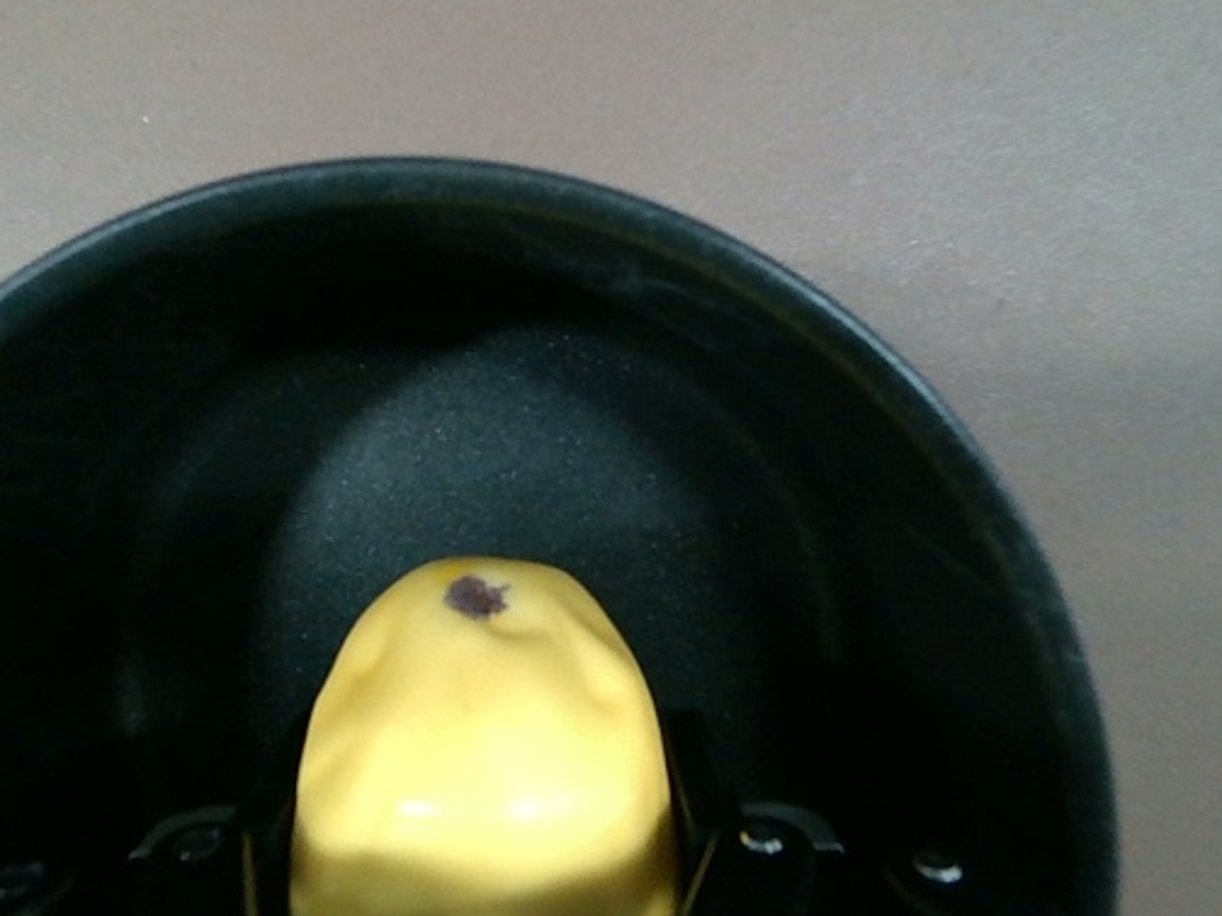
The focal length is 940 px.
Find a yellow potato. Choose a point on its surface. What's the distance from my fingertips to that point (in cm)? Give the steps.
Where the fingertips would meet: pixel (502, 752), depth ≈ 16.4 cm
Yellow potato: pixel (482, 795), depth ≈ 10.7 cm
Forward = object depth - fingertip depth = 10.7 - 16.4 = -5.7 cm
Right of the fingertips ≈ 0.1 cm
Down from the fingertips ≈ -1.6 cm
Distance = sqrt(forward^2 + right^2 + down^2) = sqrt((-5.7)^2 + 0.1^2 + (-1.6)^2) = 5.9 cm
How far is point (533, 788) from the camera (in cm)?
10.8
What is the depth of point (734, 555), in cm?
19.3
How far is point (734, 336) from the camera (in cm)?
14.3
